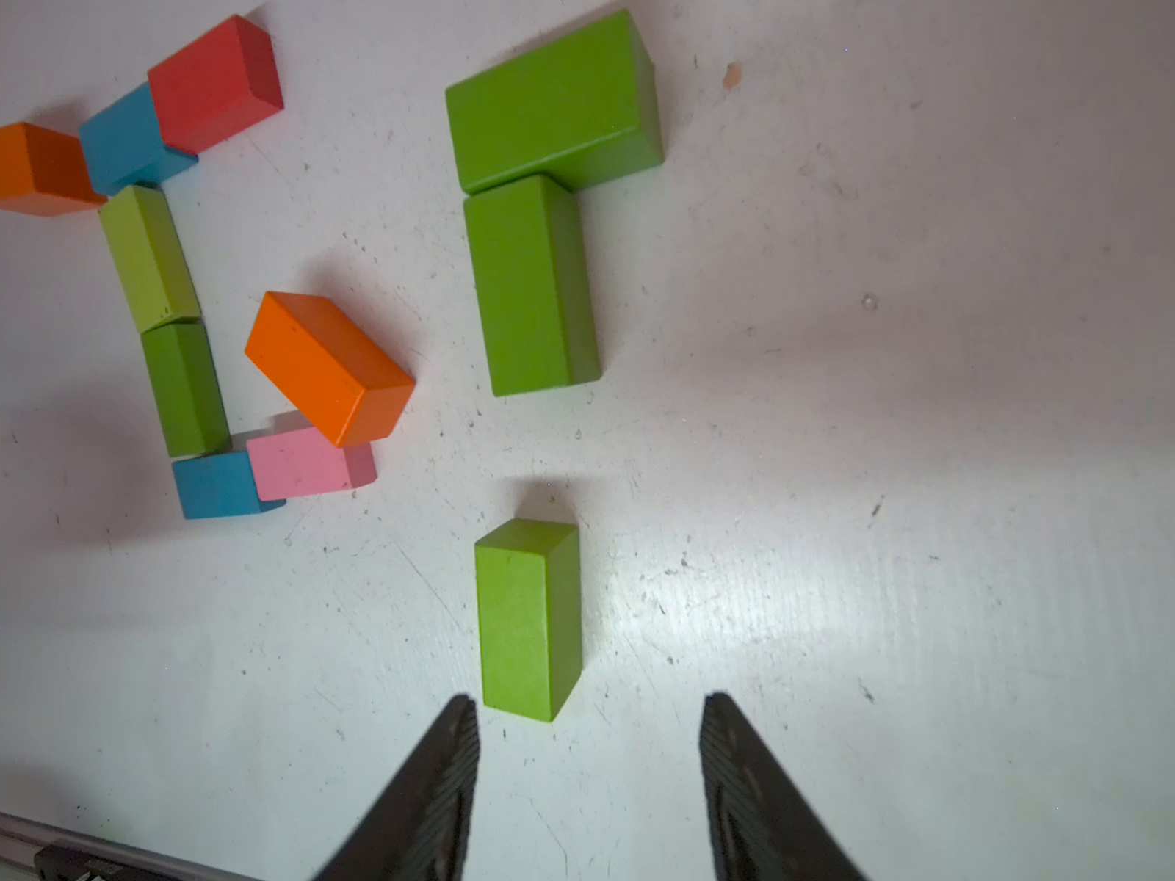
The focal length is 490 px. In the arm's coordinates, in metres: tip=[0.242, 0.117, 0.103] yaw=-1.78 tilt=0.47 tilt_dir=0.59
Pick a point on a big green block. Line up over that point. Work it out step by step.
Big green block: pixel (522, 218)
Where the gripper would land: (684, 551)
Error right in the picture ≈ -0.047 m
Error up in the picture ≈ 0.105 m
Picture right, in the arm's axes = (cos(yaw), sin(yaw)) = (cos(-1.78), sin(-1.78)) = (-0.208, -0.978)
Picture up, in the arm's axes = (-sin(yaw), cos(yaw)) = (0.978, -0.208)
Move = error right × picture right + error up × picture up = -0.047 × (-0.208, -0.978) + 0.105 × (0.978, -0.208) = (0.112, 0.024) m
New position = tip + move = (0.242, 0.117) + (0.112, 0.024) = (0.354, 0.141) m
Length of the move = √(0.112² + 0.024²) = 0.115 m
Lined up already (within 0.02 m)? 0.115 ≥ 0.02, so no
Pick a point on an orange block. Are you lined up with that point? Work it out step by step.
Orange block: pixel (306, 346)
Where the gripper would land: (684, 551)
Error right in the picture ≈ -0.143 m
Error up in the picture ≈ 0.069 m
Picture right, in the arm's axes = (cos(yaw), sin(yaw)) = (cos(-1.78), sin(-1.78)) = (-0.208, -0.978)
Picture up, in the arm's axes = (-sin(yaw), cos(yaw)) = (0.978, -0.208)
Move = error right × picture right + error up × picture up = -0.143 × (-0.208, -0.978) + 0.069 × (0.978, -0.208) = (0.097, 0.126) m
New position = tip + move = (0.242, 0.117) + (0.097, 0.126) = (0.339, 0.243) m
Length of the move = √(0.097² + 0.126²) = 0.159 m
Lined up (within 0.02 m)? 0.159 ≥ 0.02, so no
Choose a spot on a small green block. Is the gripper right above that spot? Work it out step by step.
Small green block: pixel (135, 215)
Where the gripper would land: (684, 551)
Error right in the picture ≈ -0.265 m
Error up in the picture ≈ 0.129 m
Picture right, in the arm's axes = (cos(yaw), sin(yaw)) = (cos(-1.78), sin(-1.78)) = (-0.208, -0.978)
Picture up, in the arm's axes = (-sin(yaw), cos(yaw)) = (0.978, -0.208)
Move = error right × picture right + error up × picture up = -0.265 × (-0.208, -0.978) + 0.129 × (0.978, -0.208) = (0.181, 0.232) m
New position = tip + move = (0.242, 0.117) + (0.181, 0.232) = (0.423, 0.349) m
Length of the move = √(0.181² + 0.232²) = 0.294 m
Lined up (within 0.02 m)? 0.294 ≥ 0.02, so no
